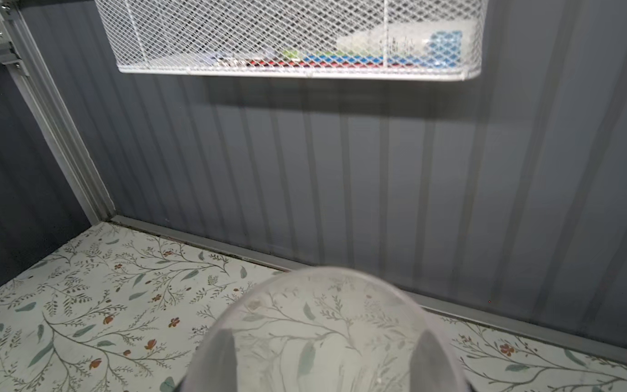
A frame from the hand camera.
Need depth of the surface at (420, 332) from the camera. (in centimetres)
Approximately 8.1 cm.
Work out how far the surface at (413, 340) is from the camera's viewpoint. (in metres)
Roughly 0.083 m.
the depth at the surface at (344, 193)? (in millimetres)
The surface at (344, 193) sits about 477 mm away.
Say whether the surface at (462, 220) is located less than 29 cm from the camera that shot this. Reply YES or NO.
NO
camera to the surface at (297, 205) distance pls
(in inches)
The camera is 21.1 in from the surface at (297, 205).
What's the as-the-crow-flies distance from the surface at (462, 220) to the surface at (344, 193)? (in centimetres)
Straight line: 17.3 cm.
